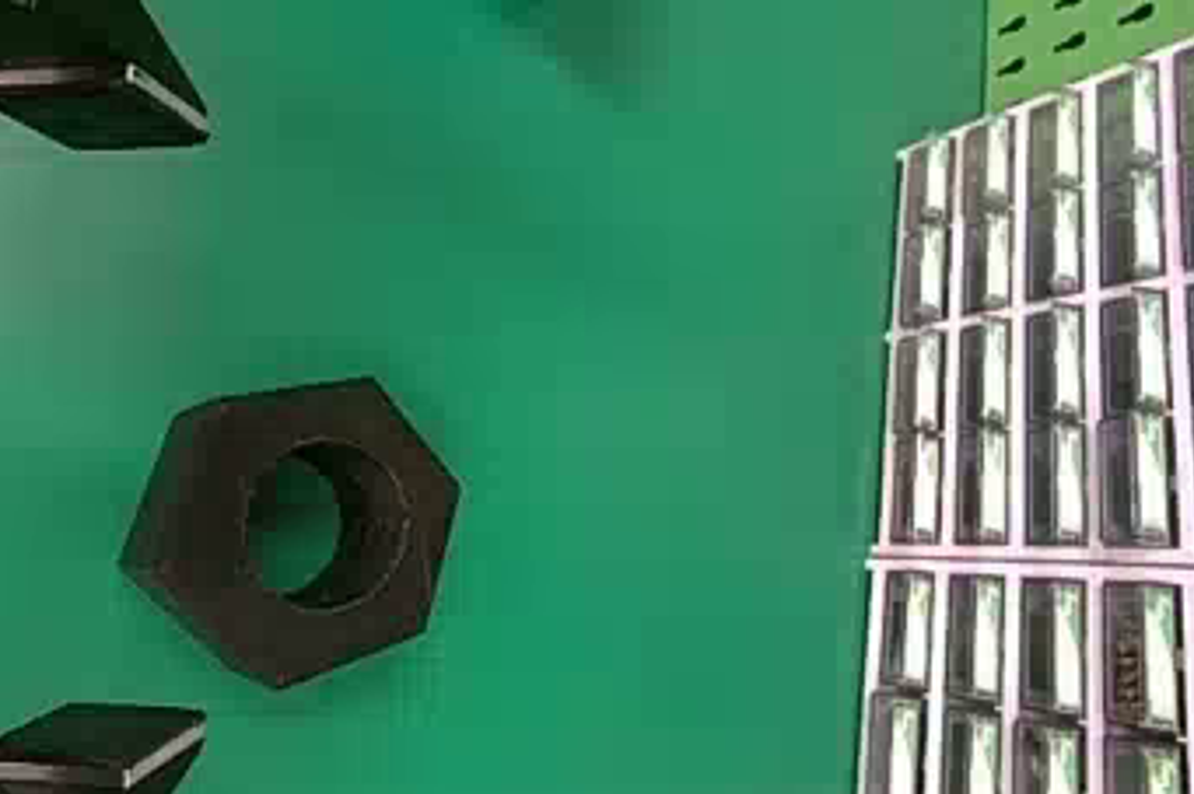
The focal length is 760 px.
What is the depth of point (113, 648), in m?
0.233
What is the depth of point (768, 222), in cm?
48.1
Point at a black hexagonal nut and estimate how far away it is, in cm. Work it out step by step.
Location: (285, 638)
Edge pixels: (247, 674), (344, 382)
Apparent size = √((344 - 247)² + (674 - 382)²) = 308 px
Physical size ≈ 8.9 cm
Depth = focal length × physical size / apparent size = 760 × 8.9 / 308 = 22.0 cm
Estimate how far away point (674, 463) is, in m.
0.405
